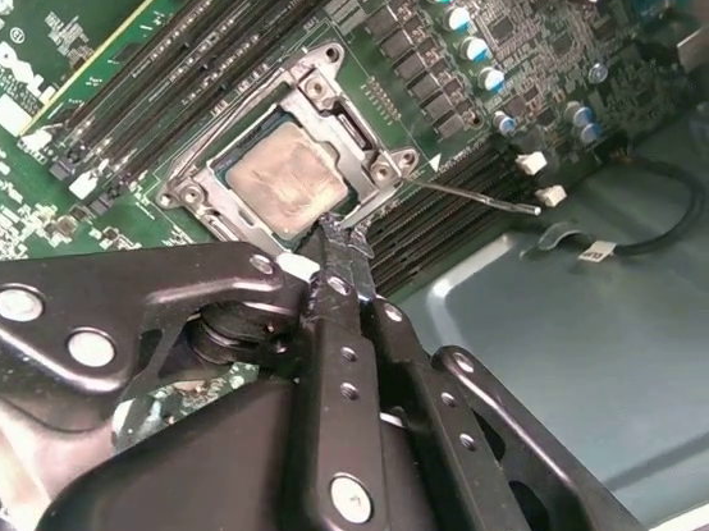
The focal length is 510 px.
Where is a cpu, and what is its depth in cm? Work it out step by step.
Pixel: (282, 182)
Opposite edges: (256, 214), (322, 148)
Apparent size = sqrt((322 - 256)^2 + (214 - 148)^2) = 93 px
True size ≈ 4.1 cm
Depth = focal length * true size / apparent size = 510 * 4.1 / 93 = 22.5 cm
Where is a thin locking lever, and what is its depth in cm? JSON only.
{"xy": [513, 207], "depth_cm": 23.7}
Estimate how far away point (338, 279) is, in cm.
13.2
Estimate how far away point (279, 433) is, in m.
0.076
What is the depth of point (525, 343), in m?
0.205
